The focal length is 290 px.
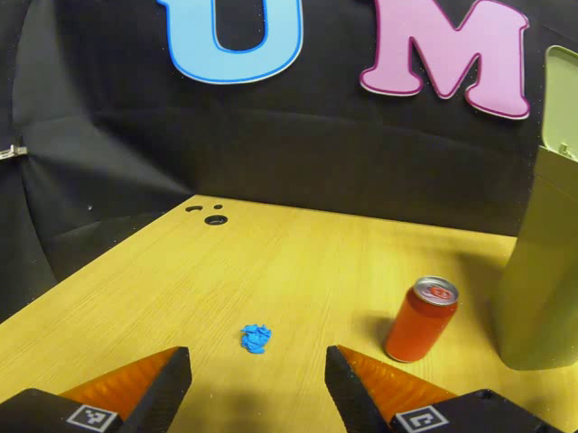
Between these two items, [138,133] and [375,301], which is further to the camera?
[138,133]

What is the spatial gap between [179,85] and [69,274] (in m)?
0.69

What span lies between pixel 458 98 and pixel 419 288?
0.43m

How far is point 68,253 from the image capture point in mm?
671

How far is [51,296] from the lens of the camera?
34.1 centimetres

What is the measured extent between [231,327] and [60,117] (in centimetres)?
78.3

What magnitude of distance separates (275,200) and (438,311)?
52.0 cm

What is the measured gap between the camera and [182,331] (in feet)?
1.07

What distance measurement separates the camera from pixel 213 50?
50.8cm

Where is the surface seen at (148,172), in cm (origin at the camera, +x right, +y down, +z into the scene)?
(-38.6, -14.3, 72.7)

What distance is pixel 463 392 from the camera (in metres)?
0.23

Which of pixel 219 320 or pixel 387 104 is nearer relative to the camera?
pixel 219 320

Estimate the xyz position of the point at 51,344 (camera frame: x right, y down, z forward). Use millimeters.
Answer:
(-308, 192, 250)

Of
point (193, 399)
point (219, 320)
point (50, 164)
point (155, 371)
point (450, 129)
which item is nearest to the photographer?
point (155, 371)

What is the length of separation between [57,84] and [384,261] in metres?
0.98

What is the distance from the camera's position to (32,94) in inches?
19.37

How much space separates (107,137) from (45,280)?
525 mm

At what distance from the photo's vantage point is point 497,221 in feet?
1.85

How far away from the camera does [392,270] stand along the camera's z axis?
0.49m

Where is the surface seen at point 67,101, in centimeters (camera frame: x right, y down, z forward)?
(-61.4, -38.9, 58.4)

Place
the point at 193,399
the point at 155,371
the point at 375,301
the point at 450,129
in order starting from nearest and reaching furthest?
the point at 155,371 → the point at 193,399 → the point at 375,301 → the point at 450,129

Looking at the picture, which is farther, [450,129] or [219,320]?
[450,129]

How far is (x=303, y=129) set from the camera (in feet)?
1.91
